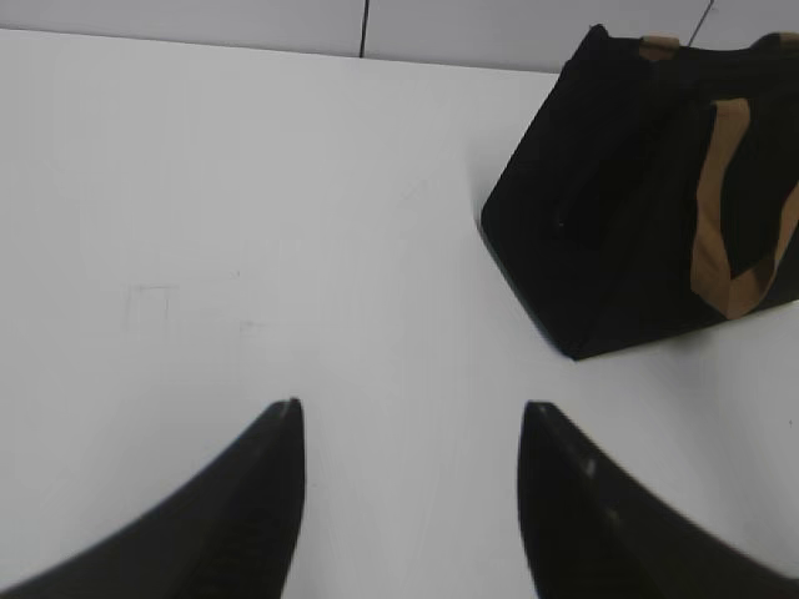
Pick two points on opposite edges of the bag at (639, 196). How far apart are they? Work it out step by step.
True size ≈ 19.6 cm
Endpoints: (639, 40), (639, 342)
Size in pixels = 342 - 40 = 302 px
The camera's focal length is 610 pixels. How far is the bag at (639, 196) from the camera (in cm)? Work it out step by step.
Distance from the camera = focal length * true size / size in pixels = 610 * 19.6 / 302 = 39.6 cm
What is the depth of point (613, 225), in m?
0.381
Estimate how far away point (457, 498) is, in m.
0.365
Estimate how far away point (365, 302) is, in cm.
46.1
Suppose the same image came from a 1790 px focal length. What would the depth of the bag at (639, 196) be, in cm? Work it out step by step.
Distance from the camera = focal length * true size / size in pixels = 1790 * 19.6 / 302 = 116.2 cm
